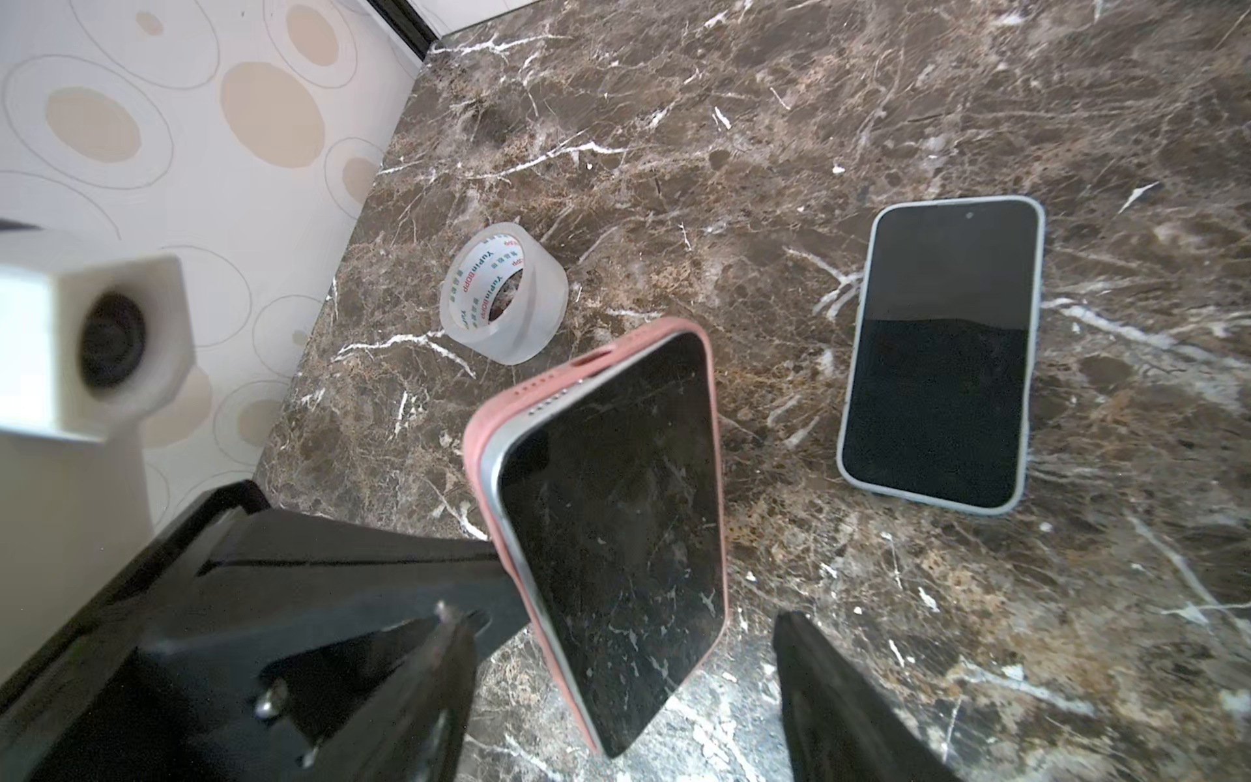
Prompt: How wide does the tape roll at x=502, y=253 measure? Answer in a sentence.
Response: Measured across, the tape roll at x=502, y=253 comes to 0.104 metres.

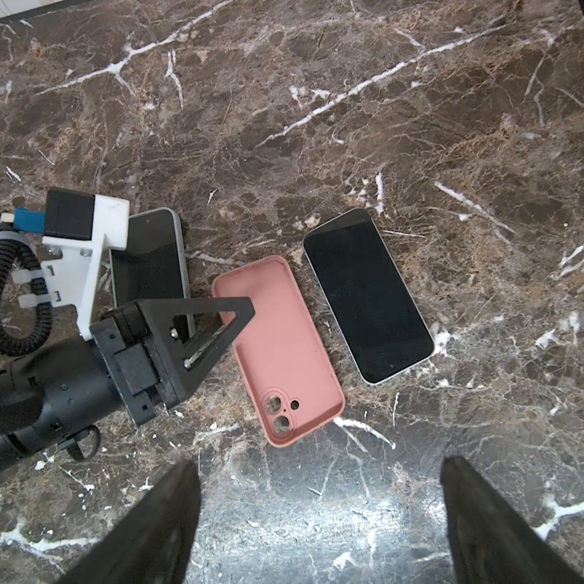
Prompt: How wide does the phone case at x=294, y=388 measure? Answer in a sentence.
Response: Measured across, the phone case at x=294, y=388 comes to 0.079 metres.

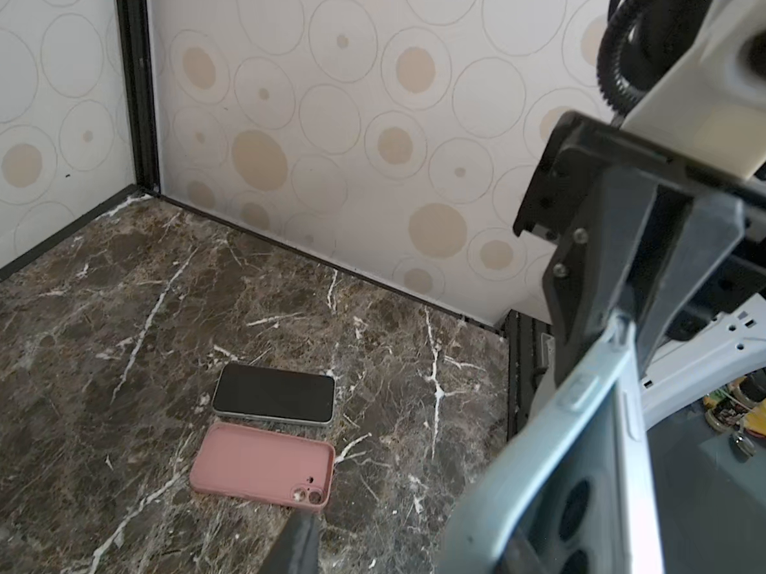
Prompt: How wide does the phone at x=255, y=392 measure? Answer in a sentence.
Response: Measured across, the phone at x=255, y=392 comes to 0.064 metres.

